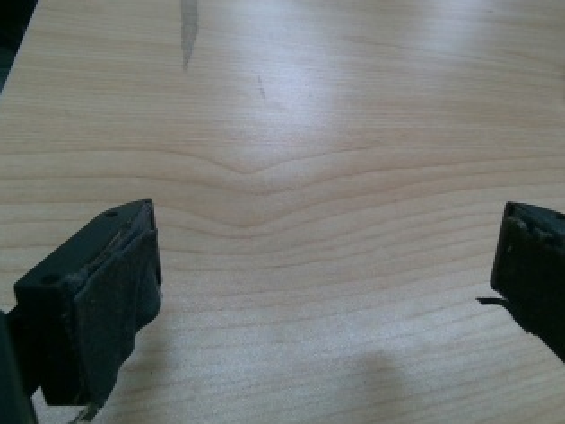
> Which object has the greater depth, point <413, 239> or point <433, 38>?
point <433, 38>
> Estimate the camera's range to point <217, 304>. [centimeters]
11.6
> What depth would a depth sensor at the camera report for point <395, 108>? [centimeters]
19.3
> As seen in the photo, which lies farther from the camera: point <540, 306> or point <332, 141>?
point <332, 141>
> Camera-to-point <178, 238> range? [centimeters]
12.8
